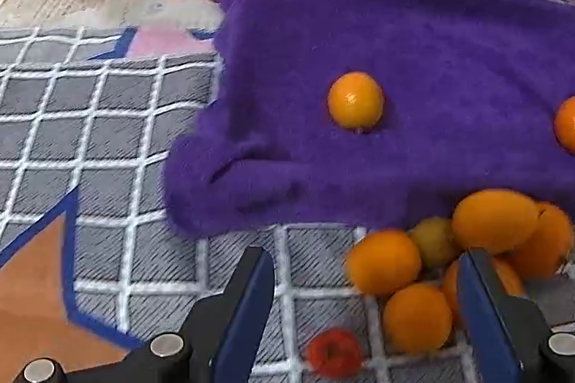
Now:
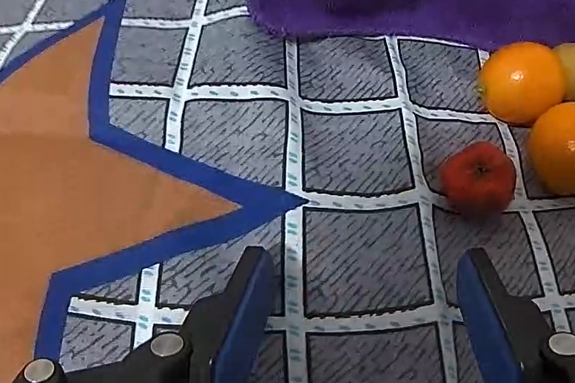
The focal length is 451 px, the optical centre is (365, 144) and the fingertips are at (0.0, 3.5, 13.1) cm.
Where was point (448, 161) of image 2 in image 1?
[312, 340]
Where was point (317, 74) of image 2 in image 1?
[221, 264]
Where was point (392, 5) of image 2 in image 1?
[279, 202]
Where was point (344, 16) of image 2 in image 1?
[242, 213]
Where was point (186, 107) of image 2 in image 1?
[129, 299]
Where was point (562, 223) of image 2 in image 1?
[412, 375]
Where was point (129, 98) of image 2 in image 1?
[89, 292]
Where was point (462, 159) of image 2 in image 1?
[319, 342]
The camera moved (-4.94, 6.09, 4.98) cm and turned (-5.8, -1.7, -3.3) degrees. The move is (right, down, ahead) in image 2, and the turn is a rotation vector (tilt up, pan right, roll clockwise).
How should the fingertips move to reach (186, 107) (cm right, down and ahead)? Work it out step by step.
Same point in image 1: (129, 299)
Lens distortion: too large to triangulate
Depth ~ 14.4 cm
Right of the camera ~ -6.1 cm
Down from the camera ~ -1.3 cm
From the fingertips = (right, down, depth) - fingertips = (-6.1, -1.3, 14.4) - (0.0, 3.5, 13.1) = (-6.1, -4.8, 1.3) cm
Between the fingers? no
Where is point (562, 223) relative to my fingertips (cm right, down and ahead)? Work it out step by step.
Same point in image 1: (412, 375)
Lens distortion: too large to triangulate
Depth ~ 15.0 cm
Right of the camera ~ 7.1 cm
Down from the camera ~ 2.8 cm
From the fingertips = (right, down, depth) - fingertips = (7.1, 2.8, 15.0) - (0.0, 3.5, 13.1) = (7.1, -0.7, 1.9) cm
Between the fingers? no
